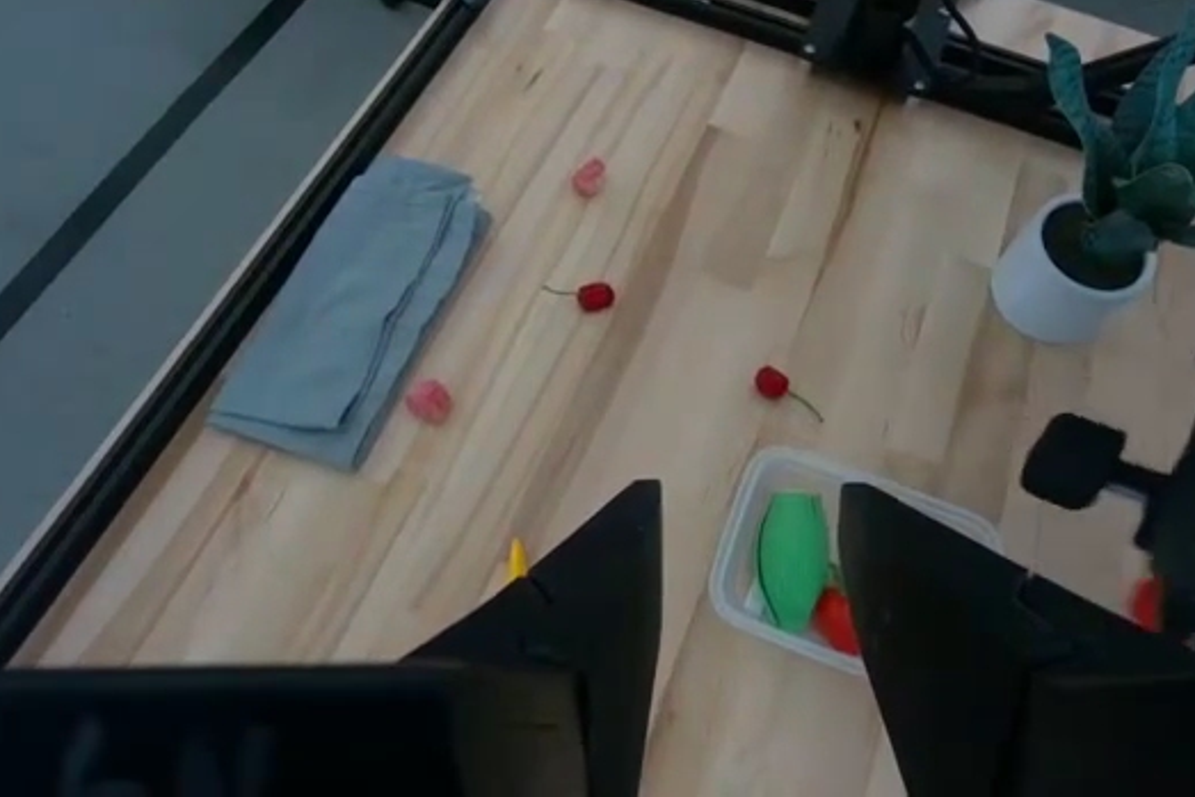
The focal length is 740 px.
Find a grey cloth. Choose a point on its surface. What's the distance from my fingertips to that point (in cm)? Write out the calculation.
Where the fingertips would meet: at (752, 522), depth ≈ 11.0 cm
Grey cloth: at (321, 366), depth ≈ 53.3 cm
Ahead = object depth − fingertip depth = 53.3 − 11.0 = 42.3 cm
Right of the fingertips ≈ -27.3 cm
Down from the fingertips ≈ -3.8 cm
Distance = √(ahead² + right² + down²) = √(42.3² + (-27.3)² + (-3.8)²) = 50.5 cm
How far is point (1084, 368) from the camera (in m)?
0.598
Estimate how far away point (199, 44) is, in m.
1.782
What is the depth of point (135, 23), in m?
1.794
